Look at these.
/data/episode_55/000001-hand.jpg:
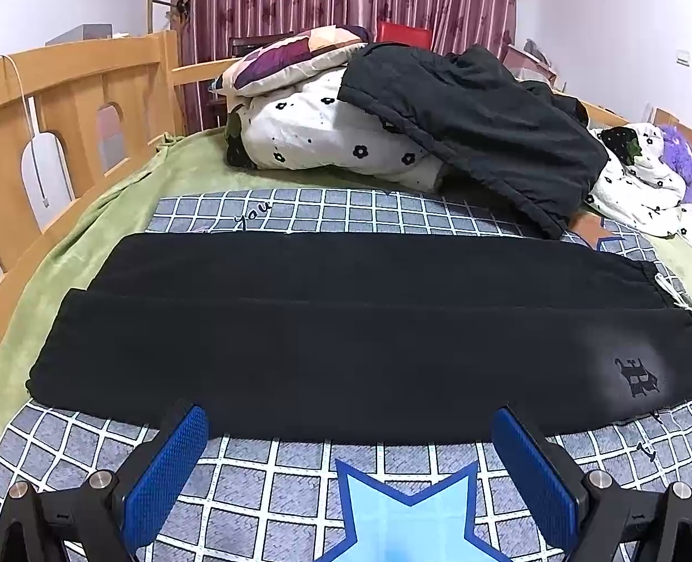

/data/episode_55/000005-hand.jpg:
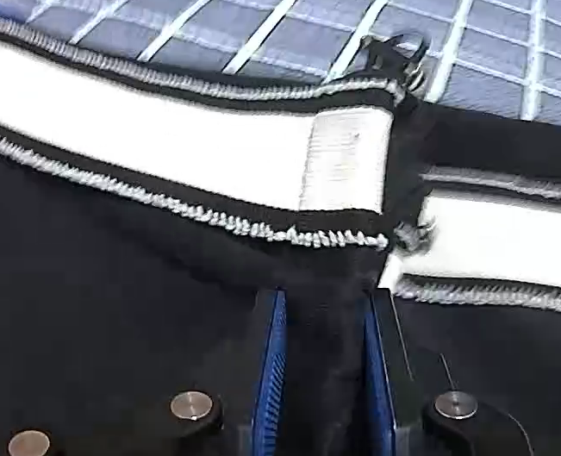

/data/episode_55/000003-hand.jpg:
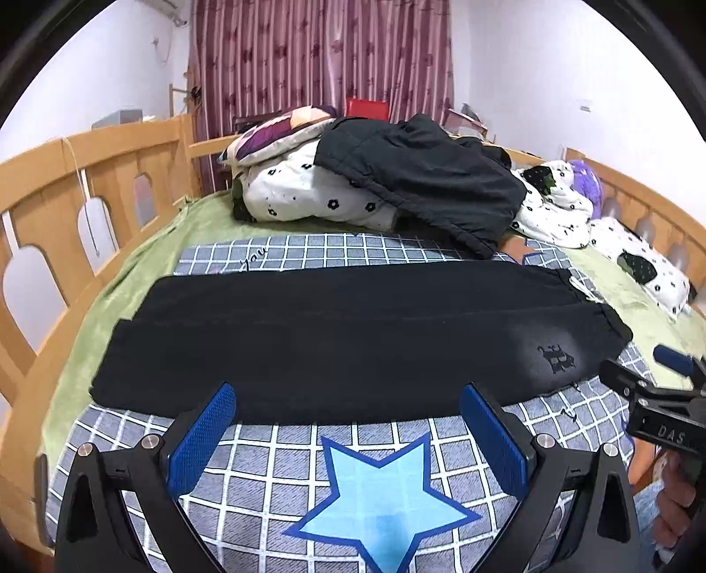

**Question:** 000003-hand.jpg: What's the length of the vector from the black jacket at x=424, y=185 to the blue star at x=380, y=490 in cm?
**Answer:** around 55.6 centimeters

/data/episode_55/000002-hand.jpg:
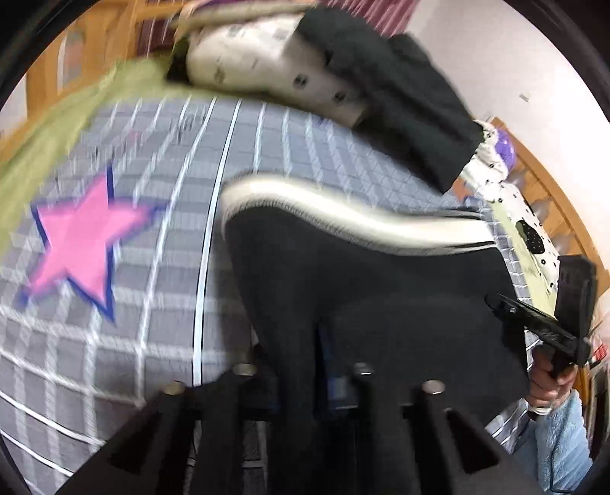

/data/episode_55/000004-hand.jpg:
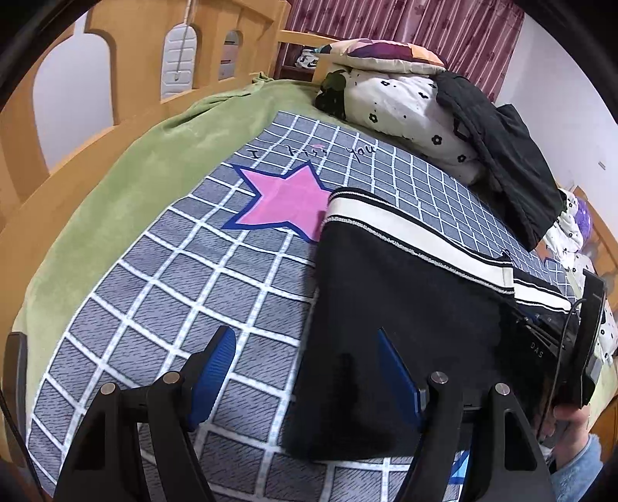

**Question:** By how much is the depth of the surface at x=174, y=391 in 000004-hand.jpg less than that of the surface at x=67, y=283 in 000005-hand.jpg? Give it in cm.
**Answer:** 8.2 centimeters

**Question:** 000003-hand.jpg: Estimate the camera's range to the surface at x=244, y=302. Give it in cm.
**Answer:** around 42.0 centimeters

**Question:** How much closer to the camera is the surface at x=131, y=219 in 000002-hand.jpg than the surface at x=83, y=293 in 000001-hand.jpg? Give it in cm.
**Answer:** 16.2 centimeters

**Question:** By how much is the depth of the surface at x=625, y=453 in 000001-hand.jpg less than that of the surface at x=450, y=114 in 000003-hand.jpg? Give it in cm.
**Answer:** 170.3 centimeters

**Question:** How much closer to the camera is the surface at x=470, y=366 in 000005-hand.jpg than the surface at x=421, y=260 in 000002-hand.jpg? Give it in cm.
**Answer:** 4.8 centimeters

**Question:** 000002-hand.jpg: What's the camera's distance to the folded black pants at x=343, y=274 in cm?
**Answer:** around 15.0 centimeters

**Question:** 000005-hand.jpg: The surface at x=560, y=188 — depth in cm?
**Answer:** around 16.1 centimeters

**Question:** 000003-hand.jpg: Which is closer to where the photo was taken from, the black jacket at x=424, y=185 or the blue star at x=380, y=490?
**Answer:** the blue star

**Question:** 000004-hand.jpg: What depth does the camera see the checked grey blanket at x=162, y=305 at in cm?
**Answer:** around 15.3 centimeters

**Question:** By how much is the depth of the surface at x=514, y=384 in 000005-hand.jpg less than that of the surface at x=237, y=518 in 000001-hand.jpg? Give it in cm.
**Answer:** 6.0 centimeters

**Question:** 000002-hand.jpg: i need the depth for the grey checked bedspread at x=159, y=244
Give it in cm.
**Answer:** around 17.4 centimeters

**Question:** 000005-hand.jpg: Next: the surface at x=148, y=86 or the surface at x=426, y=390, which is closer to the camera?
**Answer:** the surface at x=426, y=390

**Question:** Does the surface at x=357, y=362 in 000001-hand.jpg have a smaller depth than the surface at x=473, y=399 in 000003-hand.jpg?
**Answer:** no

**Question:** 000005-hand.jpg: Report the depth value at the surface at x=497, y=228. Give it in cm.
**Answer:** around 15.8 centimeters

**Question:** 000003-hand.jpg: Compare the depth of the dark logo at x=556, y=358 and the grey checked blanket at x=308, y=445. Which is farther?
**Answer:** the dark logo

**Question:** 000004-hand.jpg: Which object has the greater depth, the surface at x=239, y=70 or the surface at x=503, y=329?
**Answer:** the surface at x=239, y=70

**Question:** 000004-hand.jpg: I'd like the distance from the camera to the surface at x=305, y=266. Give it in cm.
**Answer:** around 21.8 centimeters

